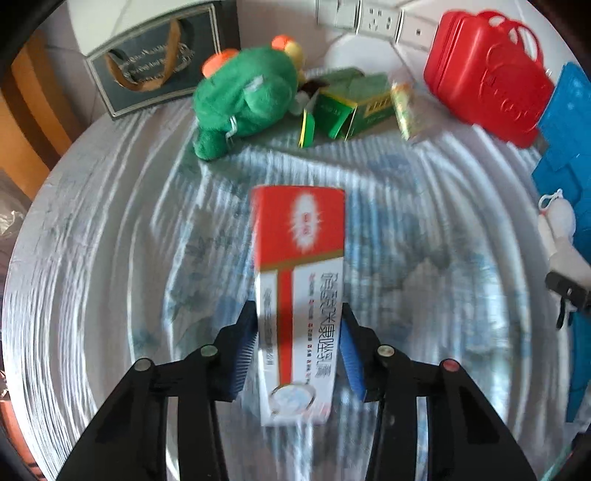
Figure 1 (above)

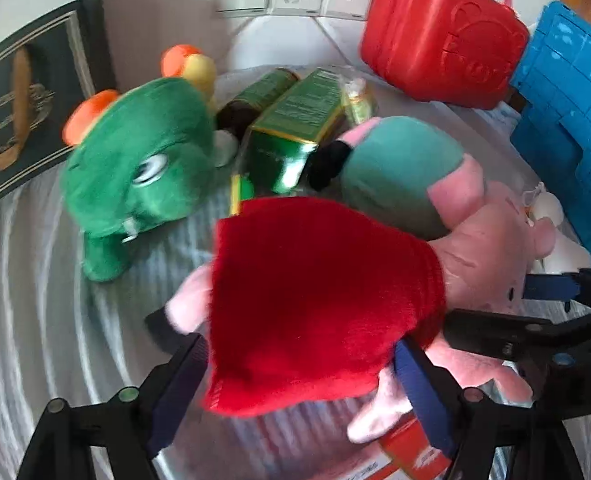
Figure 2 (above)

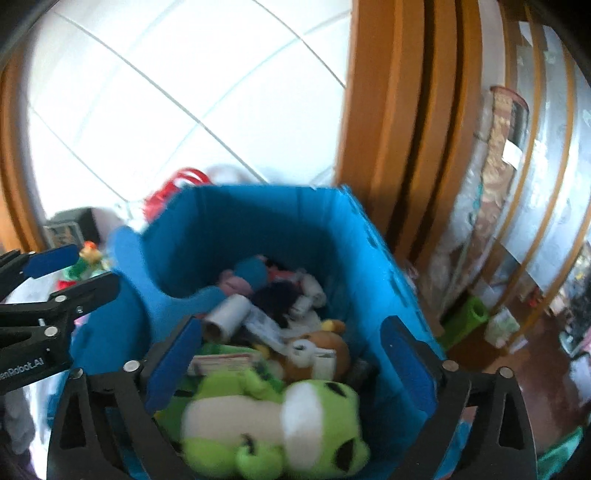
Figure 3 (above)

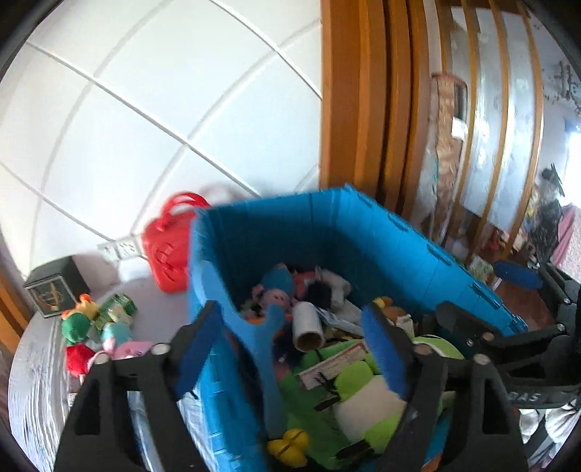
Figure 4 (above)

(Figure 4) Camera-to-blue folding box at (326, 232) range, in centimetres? approximately 64.8 centimetres
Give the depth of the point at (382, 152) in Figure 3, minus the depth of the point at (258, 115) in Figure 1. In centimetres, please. 41.6 centimetres
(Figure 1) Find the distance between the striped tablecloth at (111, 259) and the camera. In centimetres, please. approximately 17.6 centimetres
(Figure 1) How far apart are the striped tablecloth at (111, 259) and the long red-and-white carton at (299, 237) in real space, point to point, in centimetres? approximately 20.6 centimetres
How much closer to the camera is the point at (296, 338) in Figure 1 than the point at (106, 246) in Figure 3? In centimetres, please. 67.1 centimetres
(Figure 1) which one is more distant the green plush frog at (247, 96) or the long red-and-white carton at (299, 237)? the green plush frog
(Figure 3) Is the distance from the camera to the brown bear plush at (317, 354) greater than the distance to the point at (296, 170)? no
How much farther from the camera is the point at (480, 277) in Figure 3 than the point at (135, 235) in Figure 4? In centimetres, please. 21.7 centimetres
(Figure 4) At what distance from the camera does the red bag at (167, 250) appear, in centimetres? approximately 57.1 centimetres
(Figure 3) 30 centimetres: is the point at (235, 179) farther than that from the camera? yes
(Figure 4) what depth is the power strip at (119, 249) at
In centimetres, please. approximately 63.9 centimetres
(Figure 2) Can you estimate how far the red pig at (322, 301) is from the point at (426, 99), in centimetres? approximately 42.2 centimetres
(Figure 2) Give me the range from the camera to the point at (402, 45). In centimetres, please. approximately 30.5 centimetres
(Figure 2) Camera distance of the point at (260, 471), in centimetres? approximately 12.4 centimetres
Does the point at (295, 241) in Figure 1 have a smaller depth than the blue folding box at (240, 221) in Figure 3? yes
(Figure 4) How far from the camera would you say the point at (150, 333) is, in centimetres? approximately 52.4 centimetres
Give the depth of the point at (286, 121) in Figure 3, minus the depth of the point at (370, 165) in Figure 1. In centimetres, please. 40.2 centimetres
